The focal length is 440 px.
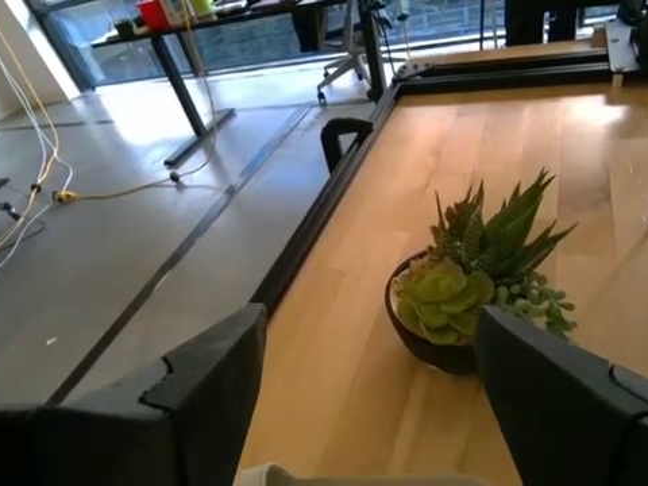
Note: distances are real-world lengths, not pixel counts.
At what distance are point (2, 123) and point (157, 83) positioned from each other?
1.529 meters

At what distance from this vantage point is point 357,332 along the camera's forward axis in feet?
1.264

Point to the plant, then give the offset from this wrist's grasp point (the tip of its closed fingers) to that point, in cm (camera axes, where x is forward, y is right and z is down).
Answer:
(477,276), offset (18.5, 9.2, 0.2)

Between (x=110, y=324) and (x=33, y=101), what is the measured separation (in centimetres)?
374.2

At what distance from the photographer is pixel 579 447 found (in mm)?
66

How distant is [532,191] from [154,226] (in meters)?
2.308

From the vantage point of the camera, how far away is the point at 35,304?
81.77 inches

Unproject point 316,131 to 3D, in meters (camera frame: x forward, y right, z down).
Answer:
(2.720, -0.045, -0.691)

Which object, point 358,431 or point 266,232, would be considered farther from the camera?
point 266,232

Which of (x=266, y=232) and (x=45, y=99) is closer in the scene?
(x=266, y=232)

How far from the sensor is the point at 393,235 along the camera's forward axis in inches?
18.57

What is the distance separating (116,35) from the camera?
2290mm

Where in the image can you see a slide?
(269, 478)

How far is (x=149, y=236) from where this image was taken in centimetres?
228.0

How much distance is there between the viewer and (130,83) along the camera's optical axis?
14.357ft

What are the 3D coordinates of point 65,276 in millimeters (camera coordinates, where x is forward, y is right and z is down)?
(2196, -1296, 166)

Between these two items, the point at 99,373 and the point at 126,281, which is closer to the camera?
the point at 99,373

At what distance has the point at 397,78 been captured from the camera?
74.4 centimetres

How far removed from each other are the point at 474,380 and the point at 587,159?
318 mm
